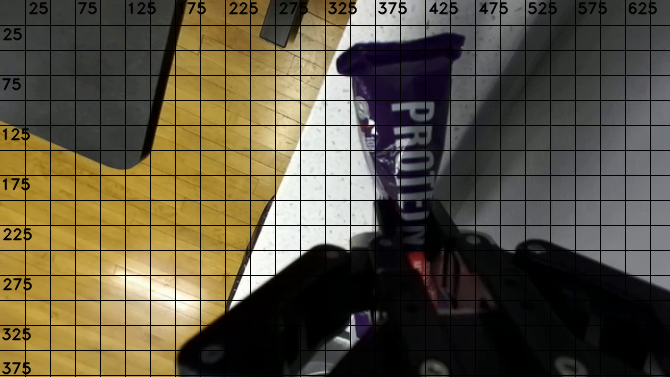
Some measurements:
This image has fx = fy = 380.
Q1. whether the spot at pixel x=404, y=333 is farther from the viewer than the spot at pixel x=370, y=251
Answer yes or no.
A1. No

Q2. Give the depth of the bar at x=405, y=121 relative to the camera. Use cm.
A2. 13.8 centimetres

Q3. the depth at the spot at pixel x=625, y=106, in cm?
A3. 21.3 centimetres

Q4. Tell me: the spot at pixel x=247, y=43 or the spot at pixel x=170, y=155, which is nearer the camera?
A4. The spot at pixel x=247, y=43

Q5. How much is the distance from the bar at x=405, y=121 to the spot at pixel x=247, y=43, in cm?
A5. 104.5 centimetres

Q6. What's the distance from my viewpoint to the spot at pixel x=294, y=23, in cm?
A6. 99.0 centimetres

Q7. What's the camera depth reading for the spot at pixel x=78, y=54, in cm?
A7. 24.8 centimetres

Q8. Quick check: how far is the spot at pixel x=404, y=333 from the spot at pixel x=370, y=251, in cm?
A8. 4.6 centimetres

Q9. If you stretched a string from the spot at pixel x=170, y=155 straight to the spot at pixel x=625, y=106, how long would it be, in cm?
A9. 125.2 centimetres

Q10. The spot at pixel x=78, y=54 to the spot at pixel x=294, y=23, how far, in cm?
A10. 81.4 centimetres

